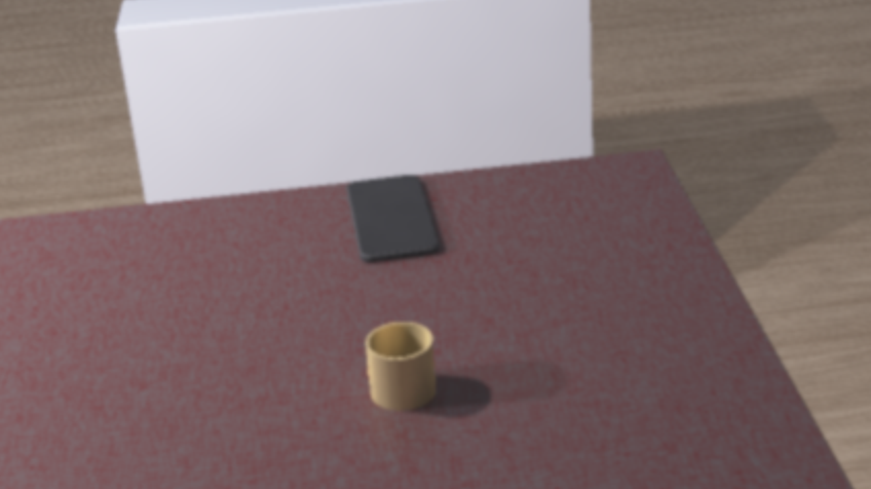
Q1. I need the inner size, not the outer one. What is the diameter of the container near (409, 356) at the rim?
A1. Around 2 inches

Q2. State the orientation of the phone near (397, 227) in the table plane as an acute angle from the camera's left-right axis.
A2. Around 82 deg

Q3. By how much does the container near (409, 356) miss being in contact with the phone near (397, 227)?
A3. Around 7 inches

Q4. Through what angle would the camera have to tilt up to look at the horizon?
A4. Around 30 deg

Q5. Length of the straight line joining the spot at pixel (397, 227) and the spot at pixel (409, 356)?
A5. Around 10 inches

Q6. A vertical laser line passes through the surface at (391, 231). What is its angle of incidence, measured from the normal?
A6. Around 0 deg

